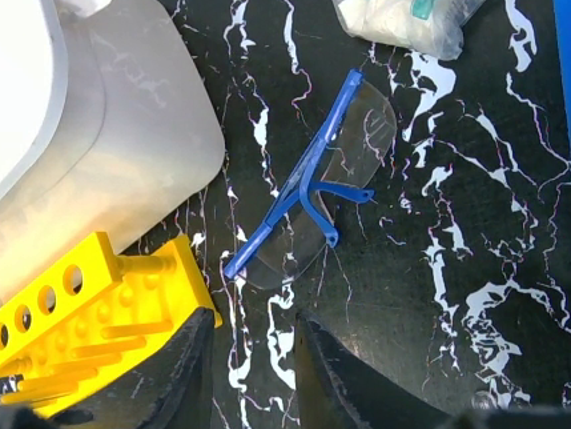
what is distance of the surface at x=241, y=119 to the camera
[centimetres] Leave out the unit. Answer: 40.4
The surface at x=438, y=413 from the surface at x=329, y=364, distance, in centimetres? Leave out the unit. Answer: 2.6
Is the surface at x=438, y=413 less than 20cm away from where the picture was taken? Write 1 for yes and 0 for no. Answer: 1
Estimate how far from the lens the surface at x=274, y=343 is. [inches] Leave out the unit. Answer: 14.5
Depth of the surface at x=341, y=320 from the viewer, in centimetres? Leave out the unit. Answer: 34.6
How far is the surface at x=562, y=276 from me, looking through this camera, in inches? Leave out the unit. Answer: 11.3
